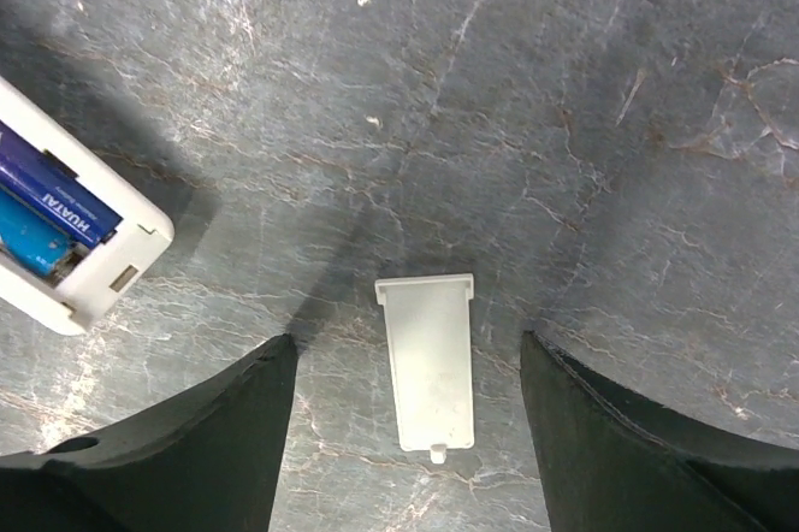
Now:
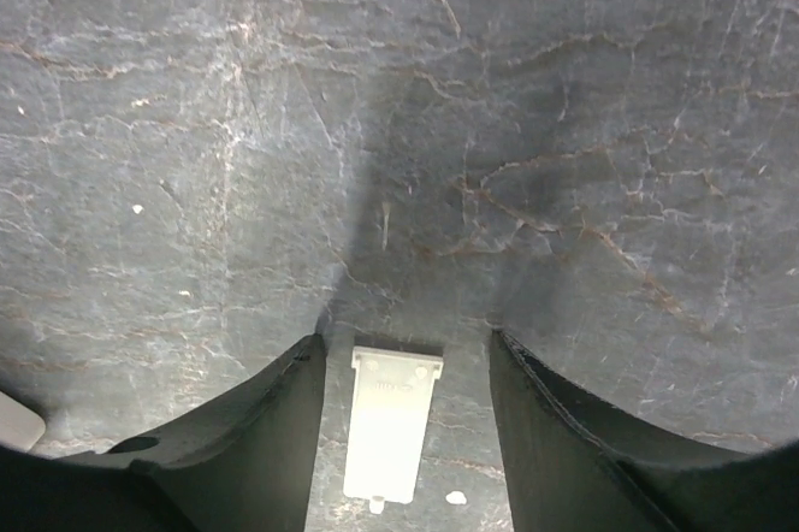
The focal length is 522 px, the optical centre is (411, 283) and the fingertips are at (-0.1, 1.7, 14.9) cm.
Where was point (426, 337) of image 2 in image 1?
[615, 239]
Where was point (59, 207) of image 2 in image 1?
out of view
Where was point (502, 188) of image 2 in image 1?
[767, 85]
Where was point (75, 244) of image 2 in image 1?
[267, 26]
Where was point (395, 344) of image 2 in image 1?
[576, 240]
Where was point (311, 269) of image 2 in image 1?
[528, 127]
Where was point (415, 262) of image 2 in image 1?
[642, 149]
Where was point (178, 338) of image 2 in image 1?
[341, 176]
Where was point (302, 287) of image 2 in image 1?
[510, 146]
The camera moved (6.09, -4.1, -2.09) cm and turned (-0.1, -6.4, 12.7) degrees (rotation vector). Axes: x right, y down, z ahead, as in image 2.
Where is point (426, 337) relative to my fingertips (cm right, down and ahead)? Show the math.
Same point in image 1: (615, 239)
Lens distortion: small
Corrected for the turn = (615, 239) rotated by (0.1, 6.4, -12.7) degrees = (669, 183)
Shift in x = 669 - 426 = 243 px
Pixels from centre = 669 - 411 = 258 px
Depth = (focal length * move right - pixels from centre * move ahead) / shift = (522 * 6.09 - 258 * (-2.09)) / 243 = (3178.98 - (-539.22)) / 243 = 3718.2 / 243 = 15.3 cm
Right of the camera = (x - centre x) * depth / focal length = (426 - 411) * 15.3 / 522 = 0.4 cm
Down from the camera = (y - centre y) * depth / focal length = (337 - 283) * 15.3 / 522 = 1.6 cm
Offset = (right, down, depth) - fingertips = (0.4, 1.6, 15.3) - (-0.1, 1.7, 14.9) = (0.5, -0.1, 0.4) cm
Between the fingers? yes
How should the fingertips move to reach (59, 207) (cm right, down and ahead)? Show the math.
Same point in image 1: out of view, so can't triangulate
Estimated depth ~ 13.7 cm
Right of the camera = (x - centre x) * depth / focal length = (59 - 411) * 13.7 / 522 = -9.2 cm
Down from the camera = (y - centre y) * depth / focal length = (207 - 283) * 13.7 / 522 = -2.0 cm
Offset = (right, down, depth) - fingertips = (-9.2, -2.0, 13.7) - (-0.1, 1.7, 14.9) = (-9.1, -3.7, -1.2) cm
Between the fingers? no
